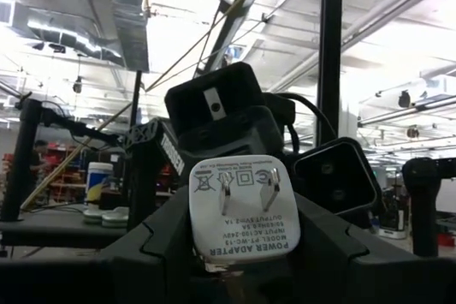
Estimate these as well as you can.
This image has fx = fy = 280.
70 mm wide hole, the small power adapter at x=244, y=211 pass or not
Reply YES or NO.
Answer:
YES
